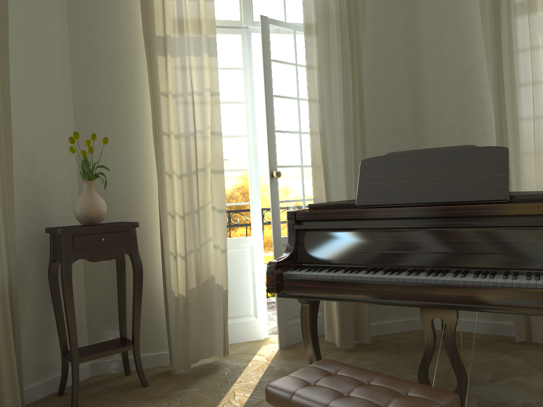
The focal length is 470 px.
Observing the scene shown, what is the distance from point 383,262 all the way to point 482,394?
1.19 meters

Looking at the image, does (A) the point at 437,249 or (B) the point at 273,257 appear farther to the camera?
(B) the point at 273,257

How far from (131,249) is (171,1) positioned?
1798 millimetres

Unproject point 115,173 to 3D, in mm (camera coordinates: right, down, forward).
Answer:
(-1155, -222, 3491)

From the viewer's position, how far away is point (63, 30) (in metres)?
3.37

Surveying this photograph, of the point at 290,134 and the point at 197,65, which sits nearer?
the point at 197,65

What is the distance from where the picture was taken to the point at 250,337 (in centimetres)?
406

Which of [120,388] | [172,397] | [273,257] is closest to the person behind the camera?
[172,397]

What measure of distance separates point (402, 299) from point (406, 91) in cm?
253

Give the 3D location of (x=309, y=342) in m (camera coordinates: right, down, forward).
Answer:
(0.22, 0.78, 2.65)

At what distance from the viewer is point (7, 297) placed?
2734 millimetres

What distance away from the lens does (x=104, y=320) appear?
3472 millimetres

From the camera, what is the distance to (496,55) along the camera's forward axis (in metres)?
3.59

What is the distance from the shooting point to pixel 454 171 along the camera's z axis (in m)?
2.26

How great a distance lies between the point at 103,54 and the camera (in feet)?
11.4

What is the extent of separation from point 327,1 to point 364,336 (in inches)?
105

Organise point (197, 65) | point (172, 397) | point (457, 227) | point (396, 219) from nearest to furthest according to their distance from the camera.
point (457, 227) < point (396, 219) < point (172, 397) < point (197, 65)

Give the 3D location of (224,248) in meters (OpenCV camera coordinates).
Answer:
(-0.35, 0.34, 3.50)

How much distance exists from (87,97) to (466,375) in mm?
3054

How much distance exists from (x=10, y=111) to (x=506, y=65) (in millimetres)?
3483

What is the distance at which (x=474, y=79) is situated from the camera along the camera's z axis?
387 cm

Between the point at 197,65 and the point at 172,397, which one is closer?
the point at 172,397

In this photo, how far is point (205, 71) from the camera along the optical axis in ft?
11.7
